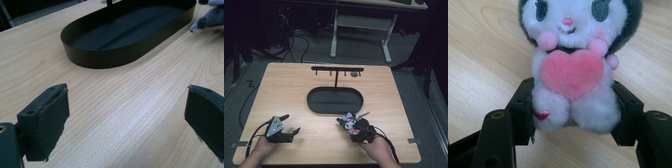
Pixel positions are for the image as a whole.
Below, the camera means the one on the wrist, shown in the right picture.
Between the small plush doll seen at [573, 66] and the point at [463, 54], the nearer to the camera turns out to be the small plush doll seen at [573, 66].
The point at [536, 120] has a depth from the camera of 3.0 in.
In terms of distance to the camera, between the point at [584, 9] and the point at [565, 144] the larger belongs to the point at [565, 144].
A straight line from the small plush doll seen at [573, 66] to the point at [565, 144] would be 4.0 in long.
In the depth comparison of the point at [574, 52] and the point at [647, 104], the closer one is the point at [574, 52].
